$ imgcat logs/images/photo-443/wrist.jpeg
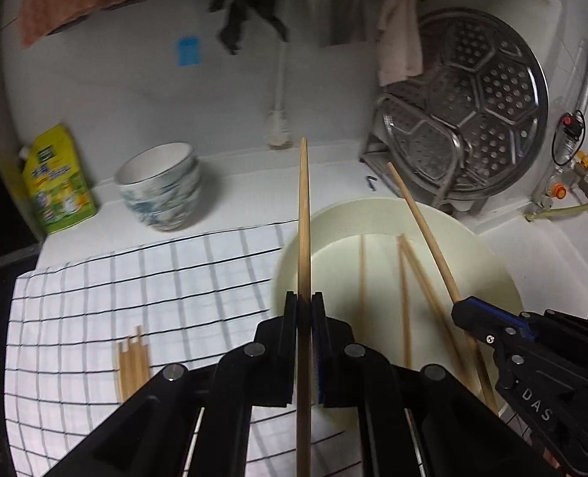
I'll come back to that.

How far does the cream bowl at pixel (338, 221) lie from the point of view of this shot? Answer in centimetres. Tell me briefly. About 31.4 centimeters.
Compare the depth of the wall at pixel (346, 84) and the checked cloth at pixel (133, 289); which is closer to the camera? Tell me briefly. Should be the checked cloth.
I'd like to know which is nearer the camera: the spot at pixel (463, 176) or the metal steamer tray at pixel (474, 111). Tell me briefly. The closer one is the metal steamer tray at pixel (474, 111).
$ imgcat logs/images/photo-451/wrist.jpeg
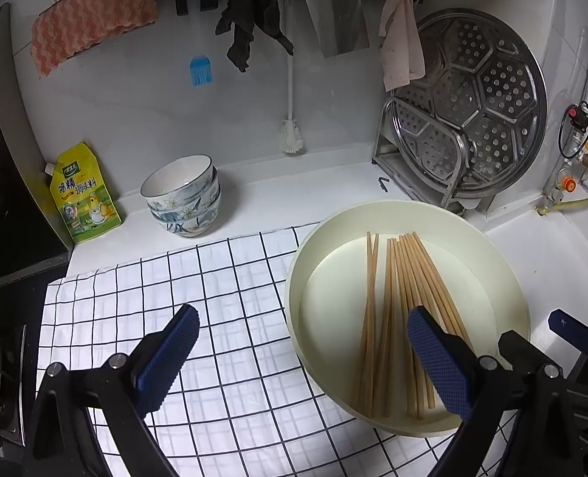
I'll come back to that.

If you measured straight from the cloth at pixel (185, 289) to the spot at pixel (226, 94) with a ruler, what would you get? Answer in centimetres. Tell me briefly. Estimated: 31.0 centimeters.
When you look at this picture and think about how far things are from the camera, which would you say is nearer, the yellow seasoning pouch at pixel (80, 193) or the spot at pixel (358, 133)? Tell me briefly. Pretty sure it's the yellow seasoning pouch at pixel (80, 193).
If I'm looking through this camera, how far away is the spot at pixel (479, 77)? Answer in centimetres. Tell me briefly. About 24.5 centimeters from the camera.
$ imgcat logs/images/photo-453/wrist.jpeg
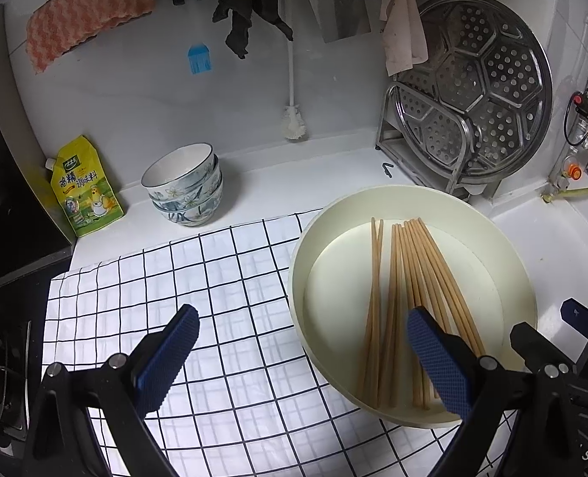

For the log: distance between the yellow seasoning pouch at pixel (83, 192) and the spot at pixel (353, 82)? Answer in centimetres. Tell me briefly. My estimate is 54.7 centimeters.
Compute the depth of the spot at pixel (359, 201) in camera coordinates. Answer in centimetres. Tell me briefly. I'd say 32.2 centimeters.
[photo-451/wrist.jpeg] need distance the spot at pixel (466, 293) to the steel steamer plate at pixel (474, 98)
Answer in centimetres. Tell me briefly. Roughly 28.1 centimeters.
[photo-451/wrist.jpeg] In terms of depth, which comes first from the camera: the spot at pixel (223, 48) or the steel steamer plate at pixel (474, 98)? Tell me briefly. The nearer one is the steel steamer plate at pixel (474, 98).
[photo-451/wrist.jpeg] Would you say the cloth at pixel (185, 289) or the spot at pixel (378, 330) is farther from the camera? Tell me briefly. The cloth at pixel (185, 289) is the more distant one.
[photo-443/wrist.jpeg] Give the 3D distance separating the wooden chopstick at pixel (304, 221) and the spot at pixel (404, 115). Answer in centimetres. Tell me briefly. About 36.0 centimeters, straight-line.
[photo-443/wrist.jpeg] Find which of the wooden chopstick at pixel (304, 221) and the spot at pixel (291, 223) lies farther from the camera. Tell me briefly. The spot at pixel (291, 223) is further away.
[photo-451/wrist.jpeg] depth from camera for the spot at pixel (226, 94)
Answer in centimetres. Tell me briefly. About 36.9 centimeters from the camera.
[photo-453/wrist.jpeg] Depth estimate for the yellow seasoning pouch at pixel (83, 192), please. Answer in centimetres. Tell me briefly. I'd say 36.3 centimeters.
